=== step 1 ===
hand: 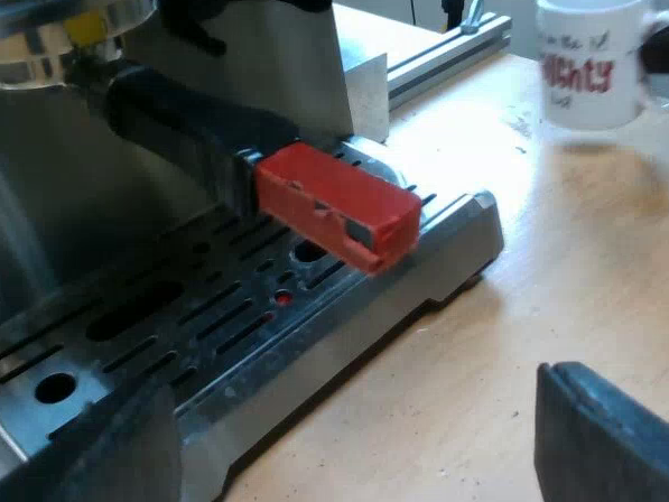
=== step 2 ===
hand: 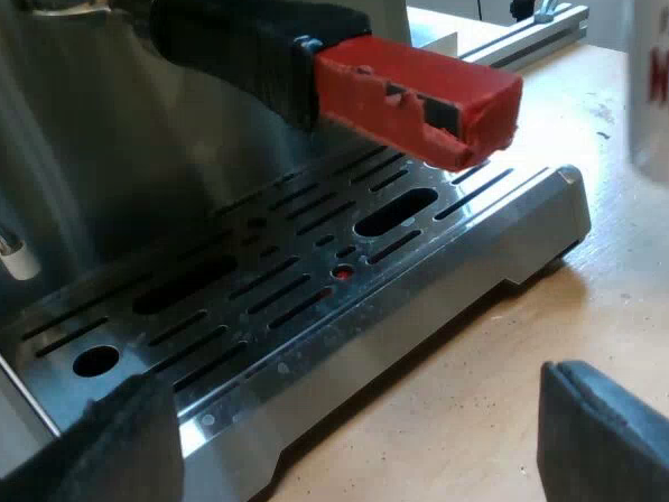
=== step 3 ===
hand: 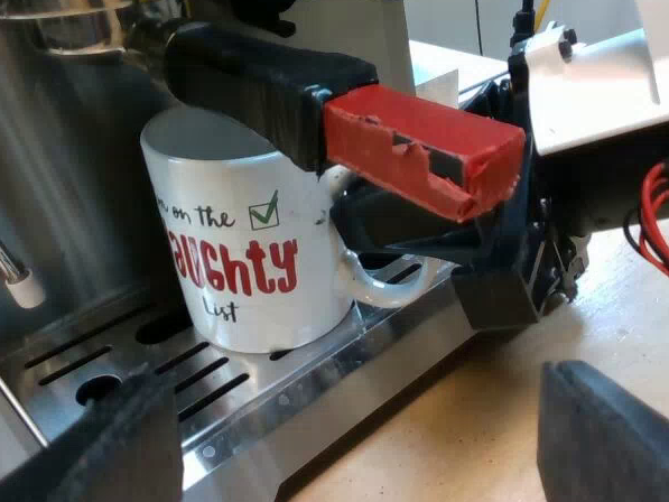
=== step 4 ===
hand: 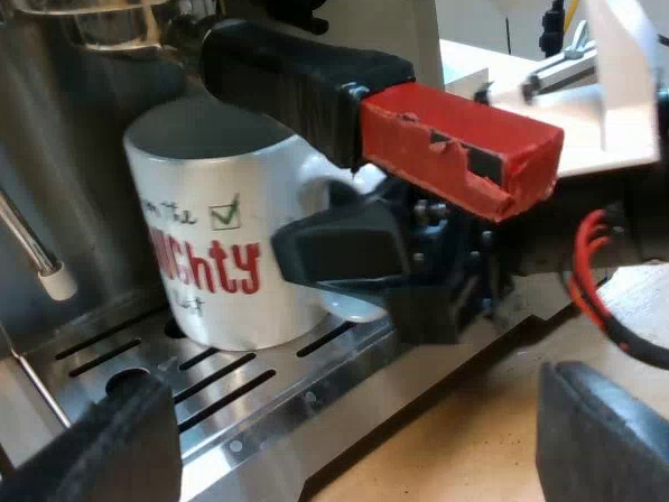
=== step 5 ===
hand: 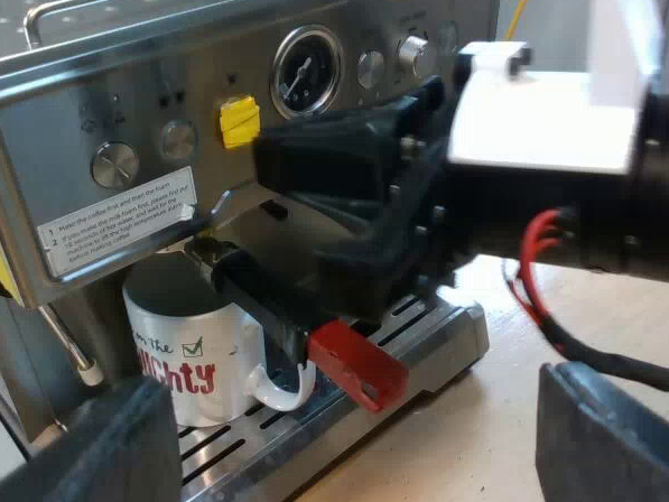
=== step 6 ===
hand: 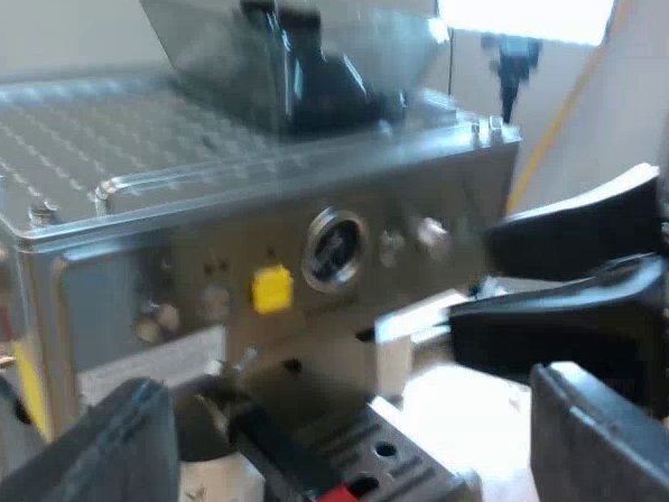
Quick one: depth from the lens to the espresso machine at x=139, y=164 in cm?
approximately 33.1 cm
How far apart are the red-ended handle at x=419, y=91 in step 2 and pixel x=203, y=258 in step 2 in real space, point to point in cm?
approximately 22.0 cm
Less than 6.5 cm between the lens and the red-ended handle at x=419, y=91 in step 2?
no
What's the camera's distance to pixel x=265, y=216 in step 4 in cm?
approximately 27.4 cm
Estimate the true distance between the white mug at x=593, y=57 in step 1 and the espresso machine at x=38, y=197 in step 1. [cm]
approximately 38.7 cm
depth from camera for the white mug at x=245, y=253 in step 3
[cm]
approximately 27.0 cm
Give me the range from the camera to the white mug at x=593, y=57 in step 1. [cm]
approximately 49.9 cm
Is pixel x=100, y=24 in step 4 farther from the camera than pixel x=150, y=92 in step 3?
no
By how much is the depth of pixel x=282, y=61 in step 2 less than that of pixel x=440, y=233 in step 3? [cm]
7.3 cm
